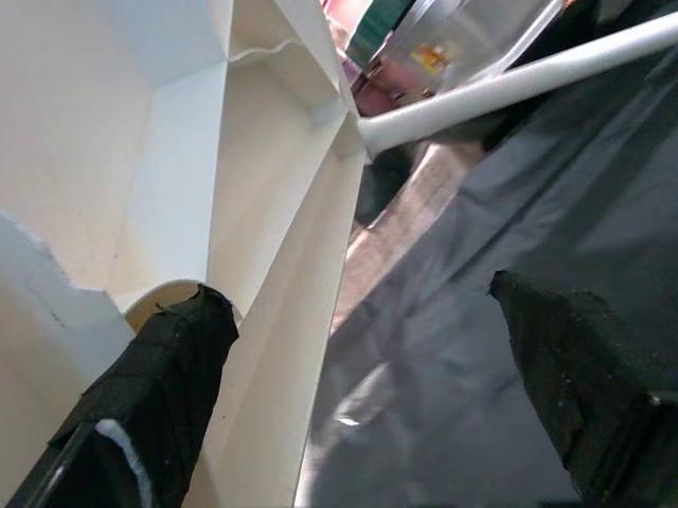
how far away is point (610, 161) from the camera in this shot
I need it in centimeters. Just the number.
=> 54.8
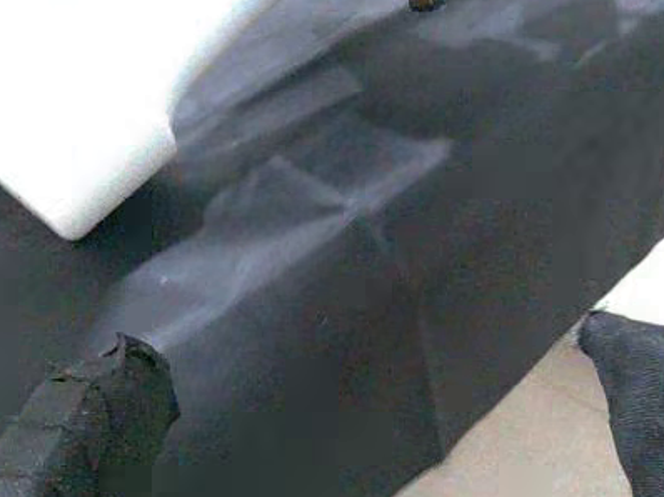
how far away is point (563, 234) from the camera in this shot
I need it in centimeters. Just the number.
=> 28.0
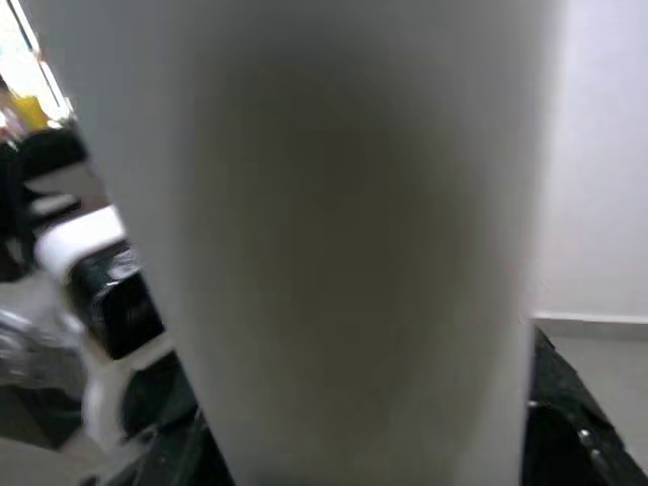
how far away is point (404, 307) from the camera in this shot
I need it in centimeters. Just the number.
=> 5.4
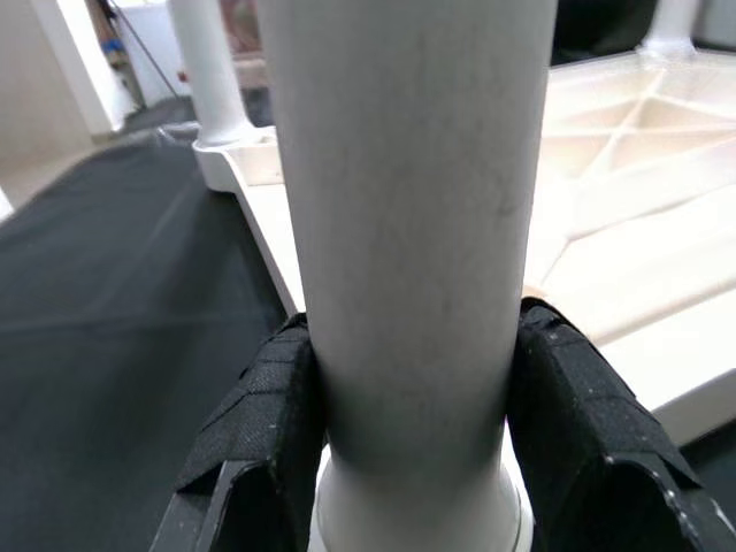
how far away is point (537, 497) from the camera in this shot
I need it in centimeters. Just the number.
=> 7.2
